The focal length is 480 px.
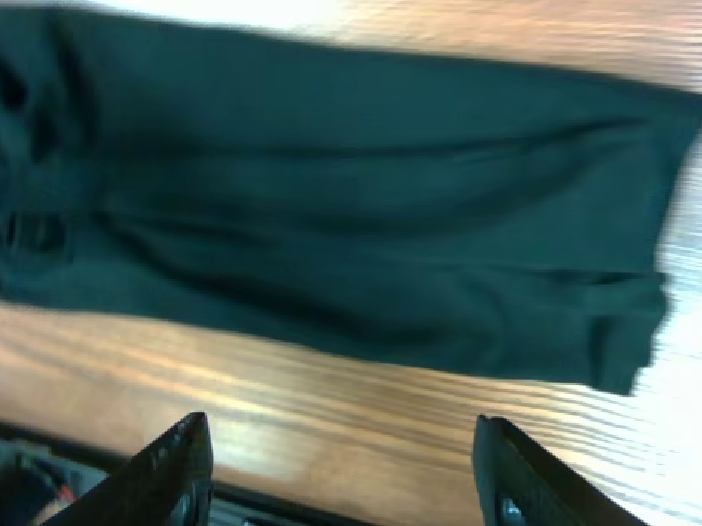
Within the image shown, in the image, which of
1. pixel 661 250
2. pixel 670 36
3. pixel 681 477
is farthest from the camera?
pixel 681 477

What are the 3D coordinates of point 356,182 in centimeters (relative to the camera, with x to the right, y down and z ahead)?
(0.3, -4.6, 27.2)

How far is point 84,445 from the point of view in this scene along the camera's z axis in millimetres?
484

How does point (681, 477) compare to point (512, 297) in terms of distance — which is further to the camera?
point (681, 477)

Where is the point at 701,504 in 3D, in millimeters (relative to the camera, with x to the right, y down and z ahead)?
(231, 159, 314)

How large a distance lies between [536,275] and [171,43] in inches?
9.60

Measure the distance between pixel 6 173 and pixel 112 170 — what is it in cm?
7.3

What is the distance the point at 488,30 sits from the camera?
0.234 m

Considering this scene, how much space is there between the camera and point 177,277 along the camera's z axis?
344 mm

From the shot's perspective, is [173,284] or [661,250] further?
[173,284]

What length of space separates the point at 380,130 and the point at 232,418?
0.900ft

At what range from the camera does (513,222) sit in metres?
0.243

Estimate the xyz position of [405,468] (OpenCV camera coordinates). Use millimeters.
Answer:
(43, 160, 375)

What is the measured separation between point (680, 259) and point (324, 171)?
19.8 centimetres

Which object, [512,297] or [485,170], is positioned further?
[512,297]

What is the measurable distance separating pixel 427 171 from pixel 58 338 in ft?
1.183

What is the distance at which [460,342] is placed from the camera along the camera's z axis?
0.985 feet

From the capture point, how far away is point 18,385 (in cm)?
47.3

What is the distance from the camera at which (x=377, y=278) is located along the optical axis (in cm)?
30.0

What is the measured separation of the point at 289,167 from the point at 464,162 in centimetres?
10.0

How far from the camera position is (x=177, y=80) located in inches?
11.07

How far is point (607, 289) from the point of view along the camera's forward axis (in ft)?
0.801

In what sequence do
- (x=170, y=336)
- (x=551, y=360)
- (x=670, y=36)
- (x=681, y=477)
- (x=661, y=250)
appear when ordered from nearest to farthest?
(x=670, y=36), (x=661, y=250), (x=551, y=360), (x=681, y=477), (x=170, y=336)
